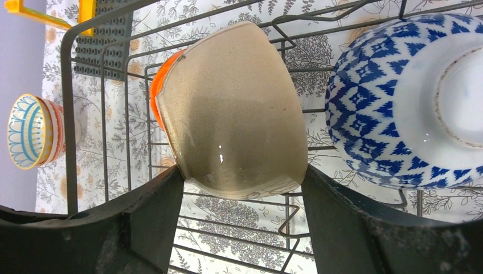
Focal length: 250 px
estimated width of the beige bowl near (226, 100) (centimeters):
6.8
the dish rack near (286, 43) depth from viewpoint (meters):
0.258
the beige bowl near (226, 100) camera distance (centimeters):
11.7
